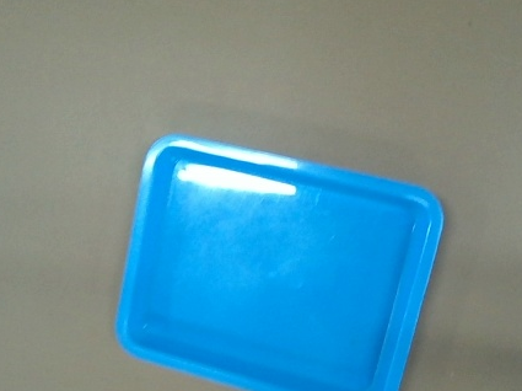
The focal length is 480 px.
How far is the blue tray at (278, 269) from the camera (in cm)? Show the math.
True span ≈ 33.3 cm
Opposite edges: (132, 239), (419, 311)
Span in pixels = √((419 - 132)² + (311 - 239)²) = 296 px
Distance from the camera = focal length × true span / span in pixels = 480 × 33.3 / 296 = 54.0 cm
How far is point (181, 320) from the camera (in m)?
0.58
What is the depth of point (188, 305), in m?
0.58
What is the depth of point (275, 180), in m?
0.54
